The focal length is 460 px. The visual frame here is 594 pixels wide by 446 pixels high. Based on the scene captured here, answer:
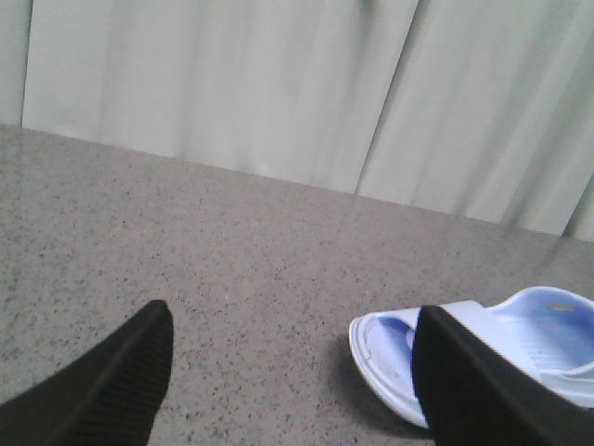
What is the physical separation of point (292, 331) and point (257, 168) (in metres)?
0.31

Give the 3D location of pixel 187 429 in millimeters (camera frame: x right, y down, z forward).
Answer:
(-64, 131, 268)

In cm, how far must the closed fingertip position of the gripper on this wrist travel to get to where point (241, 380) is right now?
21.7

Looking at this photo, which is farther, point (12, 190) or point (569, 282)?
point (569, 282)

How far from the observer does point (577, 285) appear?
2.020 feet

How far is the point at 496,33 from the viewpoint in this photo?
629 millimetres

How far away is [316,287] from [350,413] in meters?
0.14

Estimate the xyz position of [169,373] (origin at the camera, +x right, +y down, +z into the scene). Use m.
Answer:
(-0.030, 0.040, 0.108)

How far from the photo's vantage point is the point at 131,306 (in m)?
0.34

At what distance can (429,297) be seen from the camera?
0.48 metres

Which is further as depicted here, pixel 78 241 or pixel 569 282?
pixel 569 282

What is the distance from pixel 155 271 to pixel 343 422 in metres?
0.19

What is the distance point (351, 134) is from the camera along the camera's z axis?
63.6 centimetres

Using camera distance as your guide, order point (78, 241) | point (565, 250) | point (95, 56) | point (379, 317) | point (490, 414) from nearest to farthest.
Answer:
point (490, 414) → point (379, 317) → point (78, 241) → point (95, 56) → point (565, 250)

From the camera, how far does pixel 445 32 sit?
0.58 metres

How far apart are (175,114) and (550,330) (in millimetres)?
471

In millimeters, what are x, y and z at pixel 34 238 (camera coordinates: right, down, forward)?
(-216, 28, 379)

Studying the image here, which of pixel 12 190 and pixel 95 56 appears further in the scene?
pixel 95 56

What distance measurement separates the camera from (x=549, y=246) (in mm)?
717

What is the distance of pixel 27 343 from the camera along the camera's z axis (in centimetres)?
28.8

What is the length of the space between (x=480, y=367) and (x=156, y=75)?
0.54m

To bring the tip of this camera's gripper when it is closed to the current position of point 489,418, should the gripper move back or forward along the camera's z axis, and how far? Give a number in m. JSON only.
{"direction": "back", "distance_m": 0.039}

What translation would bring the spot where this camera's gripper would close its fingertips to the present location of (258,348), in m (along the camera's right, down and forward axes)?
(-0.029, 0.074, 0.225)

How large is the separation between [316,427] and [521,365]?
15.3 centimetres

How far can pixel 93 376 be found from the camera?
7.7 cm

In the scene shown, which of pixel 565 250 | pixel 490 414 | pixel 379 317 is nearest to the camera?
pixel 490 414

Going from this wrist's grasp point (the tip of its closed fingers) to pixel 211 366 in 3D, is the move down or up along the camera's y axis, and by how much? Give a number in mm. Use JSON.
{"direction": "down", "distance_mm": 77}
